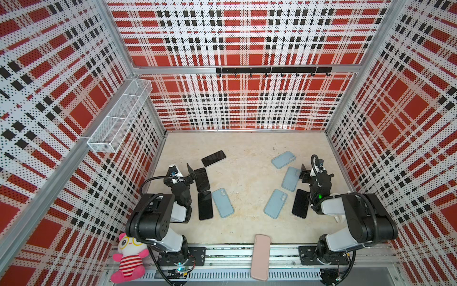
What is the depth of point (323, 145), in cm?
116.4
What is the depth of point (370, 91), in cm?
88.4
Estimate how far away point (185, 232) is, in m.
0.822
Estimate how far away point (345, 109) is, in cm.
108.9
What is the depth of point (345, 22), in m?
0.769
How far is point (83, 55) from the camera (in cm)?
64.0
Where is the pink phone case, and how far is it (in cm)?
(260, 262), 71.8 cm
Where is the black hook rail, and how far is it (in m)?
(231, 70), 0.895 m
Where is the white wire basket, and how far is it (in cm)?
(105, 138), 68.7 cm
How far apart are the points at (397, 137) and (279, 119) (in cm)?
64.3
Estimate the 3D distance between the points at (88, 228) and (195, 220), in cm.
40.8
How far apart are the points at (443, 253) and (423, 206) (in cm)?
14.7
